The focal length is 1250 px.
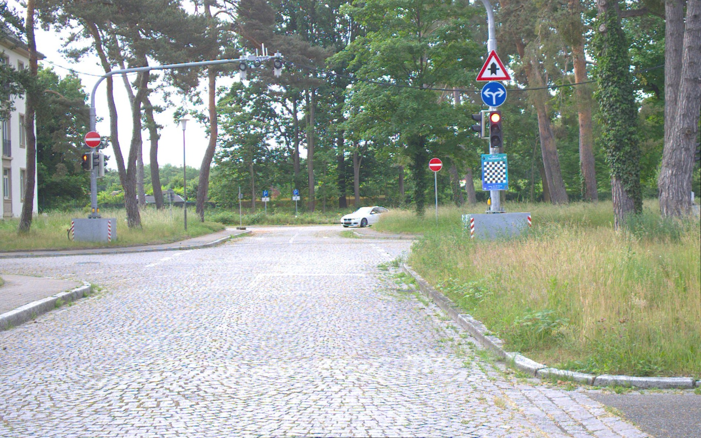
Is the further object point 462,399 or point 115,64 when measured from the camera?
point 115,64

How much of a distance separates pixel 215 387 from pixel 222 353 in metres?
2.40

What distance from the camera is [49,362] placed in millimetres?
12495

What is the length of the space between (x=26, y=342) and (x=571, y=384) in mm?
7099

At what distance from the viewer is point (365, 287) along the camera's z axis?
2197 centimetres

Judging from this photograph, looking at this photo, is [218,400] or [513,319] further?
[513,319]

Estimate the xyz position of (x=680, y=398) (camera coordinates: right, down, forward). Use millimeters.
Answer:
(2642, 1451, 9952)

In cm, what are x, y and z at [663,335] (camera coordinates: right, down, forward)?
(286, 109, 1133)

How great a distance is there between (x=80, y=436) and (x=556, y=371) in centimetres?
466

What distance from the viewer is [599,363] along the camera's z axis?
35.8ft

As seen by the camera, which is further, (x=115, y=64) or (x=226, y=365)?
(x=115, y=64)

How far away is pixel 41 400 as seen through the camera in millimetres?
9759

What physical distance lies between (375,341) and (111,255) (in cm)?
2456

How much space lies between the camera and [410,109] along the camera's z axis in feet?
186

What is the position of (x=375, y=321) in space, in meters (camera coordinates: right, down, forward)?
(0.35, 1.36, 15.97)

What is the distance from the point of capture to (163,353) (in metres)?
12.8

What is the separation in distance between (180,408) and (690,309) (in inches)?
241

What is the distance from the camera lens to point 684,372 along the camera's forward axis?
10.4 meters

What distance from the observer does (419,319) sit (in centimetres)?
1657

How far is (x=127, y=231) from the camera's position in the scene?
4668cm

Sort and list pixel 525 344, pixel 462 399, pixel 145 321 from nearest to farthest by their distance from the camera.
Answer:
pixel 462 399
pixel 525 344
pixel 145 321

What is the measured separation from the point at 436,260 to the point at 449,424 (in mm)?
16546

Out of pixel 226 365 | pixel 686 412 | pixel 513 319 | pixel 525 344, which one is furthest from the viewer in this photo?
pixel 513 319
